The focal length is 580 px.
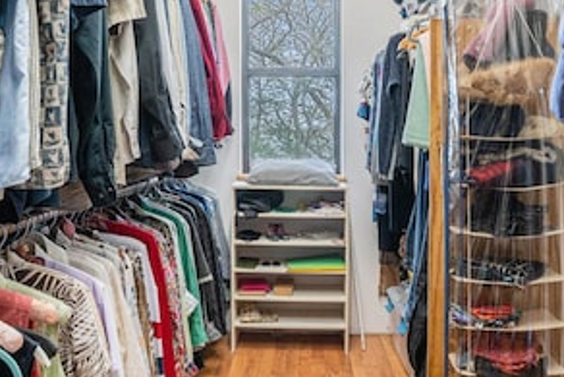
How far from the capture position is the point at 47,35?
115cm

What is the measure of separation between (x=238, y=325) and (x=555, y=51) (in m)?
2.17

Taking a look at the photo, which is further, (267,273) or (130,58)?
(267,273)

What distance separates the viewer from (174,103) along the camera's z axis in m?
1.75

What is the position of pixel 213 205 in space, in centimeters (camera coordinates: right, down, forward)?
(-35, 8, 302)

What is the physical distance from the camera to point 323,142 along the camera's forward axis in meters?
3.59

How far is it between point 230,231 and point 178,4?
1684mm

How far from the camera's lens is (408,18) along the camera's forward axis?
2.68m

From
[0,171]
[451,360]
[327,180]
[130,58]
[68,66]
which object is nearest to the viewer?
[0,171]

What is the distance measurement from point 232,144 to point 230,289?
2.85 feet

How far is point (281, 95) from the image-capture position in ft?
11.7

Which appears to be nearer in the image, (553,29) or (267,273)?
(553,29)

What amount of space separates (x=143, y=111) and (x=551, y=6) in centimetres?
123

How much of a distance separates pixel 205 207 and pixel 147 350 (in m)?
1.05

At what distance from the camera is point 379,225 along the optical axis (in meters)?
3.35

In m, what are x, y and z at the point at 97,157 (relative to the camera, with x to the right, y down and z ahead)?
(-0.43, -0.08, 1.36)

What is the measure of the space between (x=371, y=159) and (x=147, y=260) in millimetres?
1347

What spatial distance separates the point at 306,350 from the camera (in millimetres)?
3222

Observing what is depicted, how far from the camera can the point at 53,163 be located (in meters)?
1.18

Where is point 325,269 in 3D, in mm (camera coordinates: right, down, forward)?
(236, 430, 3161)

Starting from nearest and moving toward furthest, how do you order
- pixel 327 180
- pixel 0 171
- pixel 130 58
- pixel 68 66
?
pixel 0 171, pixel 68 66, pixel 130 58, pixel 327 180

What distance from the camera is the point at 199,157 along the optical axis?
238 centimetres
